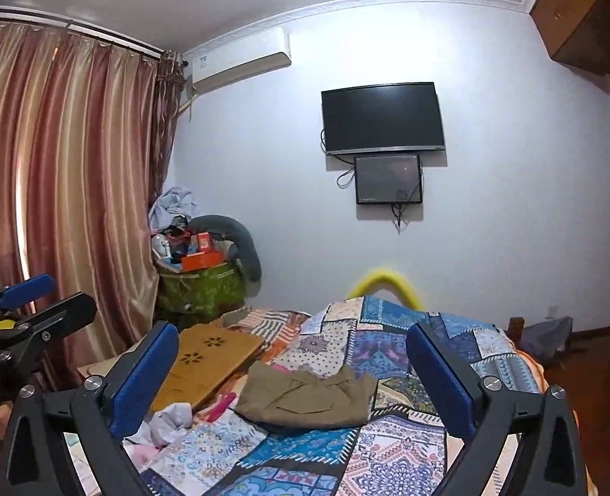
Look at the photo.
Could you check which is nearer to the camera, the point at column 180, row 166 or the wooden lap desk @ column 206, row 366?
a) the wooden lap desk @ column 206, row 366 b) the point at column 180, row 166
a
